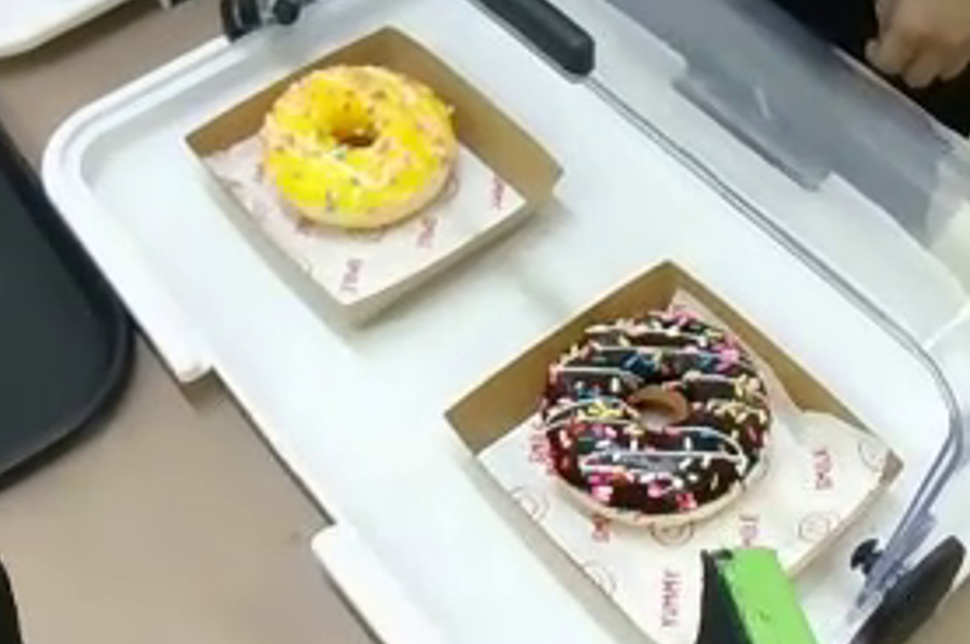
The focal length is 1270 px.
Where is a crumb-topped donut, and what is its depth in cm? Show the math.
Position in the image: (660, 404)
Edges: (541, 416), (768, 416)
Size in pixels = 768 - 541 = 227 px
Real size: about 9.1 cm
Distance from the camera = focal length * real size / size in pixels = 1270 * 9.1 / 227 = 50.9 cm
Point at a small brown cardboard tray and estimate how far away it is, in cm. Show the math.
Position in the image: (502, 173)
Edges: (264, 239), (482, 94)
Size in pixels = sqrt((482 - 264)^2 + (239 - 94)^2) = 262 px
Real size: about 13.0 cm
Distance from the camera = focal length * real size / size in pixels = 1270 * 13.0 / 262 = 63.0 cm
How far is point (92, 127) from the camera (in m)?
0.640
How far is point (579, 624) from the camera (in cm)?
47.0
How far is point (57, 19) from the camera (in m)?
0.700
